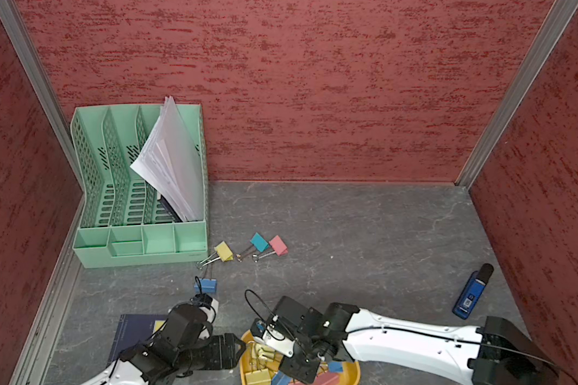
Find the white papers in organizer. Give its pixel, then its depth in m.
(170, 158), 0.958 m
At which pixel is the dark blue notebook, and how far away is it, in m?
(133, 328), 0.929 m
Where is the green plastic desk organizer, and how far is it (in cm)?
(124, 220), 113.1 cm
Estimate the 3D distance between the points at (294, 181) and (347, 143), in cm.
21.0
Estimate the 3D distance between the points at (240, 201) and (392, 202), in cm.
46.0
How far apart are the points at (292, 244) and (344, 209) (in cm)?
21.0
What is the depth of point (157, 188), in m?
0.94
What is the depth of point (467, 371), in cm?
45.6
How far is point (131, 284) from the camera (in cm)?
100.5
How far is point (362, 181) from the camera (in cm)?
127.4
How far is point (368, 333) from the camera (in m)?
0.56
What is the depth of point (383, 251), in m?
1.08
